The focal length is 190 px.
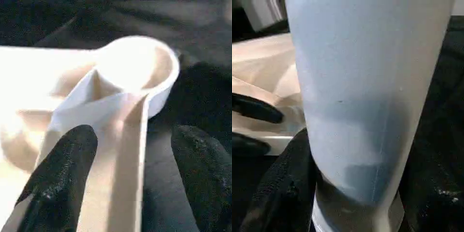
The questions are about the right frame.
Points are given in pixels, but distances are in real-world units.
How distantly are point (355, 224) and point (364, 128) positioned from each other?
0.160 feet

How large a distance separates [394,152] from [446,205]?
22 millimetres

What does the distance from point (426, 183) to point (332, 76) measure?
0.157 feet

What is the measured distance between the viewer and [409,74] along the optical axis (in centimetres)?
5.0

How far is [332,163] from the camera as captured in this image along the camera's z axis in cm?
6.6

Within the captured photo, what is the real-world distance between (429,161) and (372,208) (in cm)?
2.9

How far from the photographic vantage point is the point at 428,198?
0.065 meters

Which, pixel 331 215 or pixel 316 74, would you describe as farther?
pixel 331 215

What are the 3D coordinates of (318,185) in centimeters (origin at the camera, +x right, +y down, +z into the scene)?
(-1.2, 2.9, 7.9)

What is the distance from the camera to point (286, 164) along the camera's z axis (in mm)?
68

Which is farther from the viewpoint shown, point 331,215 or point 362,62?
point 331,215

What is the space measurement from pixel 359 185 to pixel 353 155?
1.5cm

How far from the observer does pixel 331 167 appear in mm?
67

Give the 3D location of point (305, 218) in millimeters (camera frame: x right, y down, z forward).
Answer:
(-16, 38, 70)

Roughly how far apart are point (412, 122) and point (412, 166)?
22mm

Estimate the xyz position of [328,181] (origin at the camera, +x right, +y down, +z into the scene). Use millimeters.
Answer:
(-7, 25, 72)

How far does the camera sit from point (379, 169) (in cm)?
6.5

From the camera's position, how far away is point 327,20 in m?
0.042

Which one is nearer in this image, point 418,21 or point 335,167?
point 418,21

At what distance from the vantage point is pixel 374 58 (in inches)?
1.81

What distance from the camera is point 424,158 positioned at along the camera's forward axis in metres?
0.072
